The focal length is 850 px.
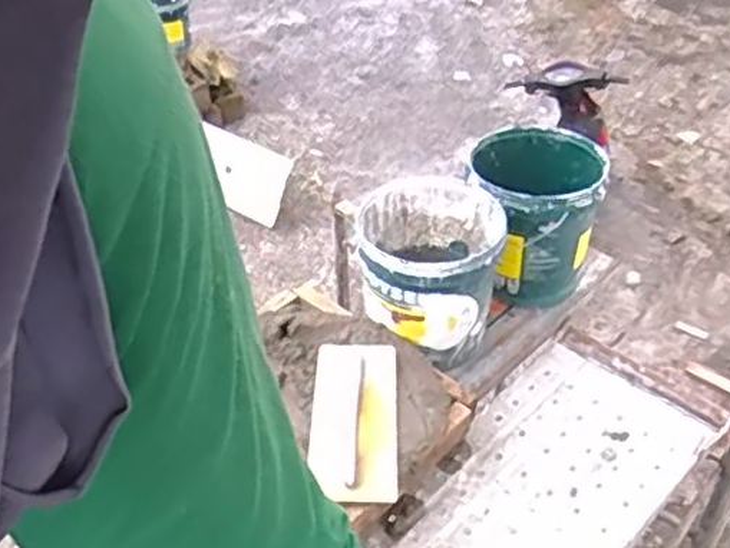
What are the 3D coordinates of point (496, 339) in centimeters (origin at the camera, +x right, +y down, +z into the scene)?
(29.2, 14.5, 189.6)

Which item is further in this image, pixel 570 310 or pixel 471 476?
pixel 570 310

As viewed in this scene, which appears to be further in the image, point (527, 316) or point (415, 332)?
point (527, 316)

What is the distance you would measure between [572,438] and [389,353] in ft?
1.42

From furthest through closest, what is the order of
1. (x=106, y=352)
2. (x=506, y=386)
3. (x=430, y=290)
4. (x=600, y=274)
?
1. (x=600, y=274)
2. (x=506, y=386)
3. (x=430, y=290)
4. (x=106, y=352)

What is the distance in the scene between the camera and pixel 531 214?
1.82 meters

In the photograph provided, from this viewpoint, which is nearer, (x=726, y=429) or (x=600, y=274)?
(x=726, y=429)

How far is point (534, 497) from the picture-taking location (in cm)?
165.5

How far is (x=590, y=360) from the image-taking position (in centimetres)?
193.0

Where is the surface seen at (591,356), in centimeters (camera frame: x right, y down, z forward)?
(51.4, 18.7, 194.9)

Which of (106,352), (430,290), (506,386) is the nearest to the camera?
(106,352)

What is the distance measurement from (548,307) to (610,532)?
53.3 centimetres

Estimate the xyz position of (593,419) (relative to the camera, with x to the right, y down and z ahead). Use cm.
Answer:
(48.0, 30.7, 180.7)

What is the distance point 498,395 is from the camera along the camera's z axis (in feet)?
6.10

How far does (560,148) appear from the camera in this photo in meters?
2.03

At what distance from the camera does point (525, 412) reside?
1.82 meters

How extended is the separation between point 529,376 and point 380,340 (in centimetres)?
36.5

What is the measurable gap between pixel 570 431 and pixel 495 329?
28.0 centimetres

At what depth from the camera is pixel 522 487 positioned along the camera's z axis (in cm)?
167.6

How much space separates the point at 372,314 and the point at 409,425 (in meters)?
0.28

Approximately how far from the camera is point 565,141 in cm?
202.7

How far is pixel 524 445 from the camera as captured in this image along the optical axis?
5.746 ft

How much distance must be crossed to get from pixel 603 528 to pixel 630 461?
17.4 centimetres
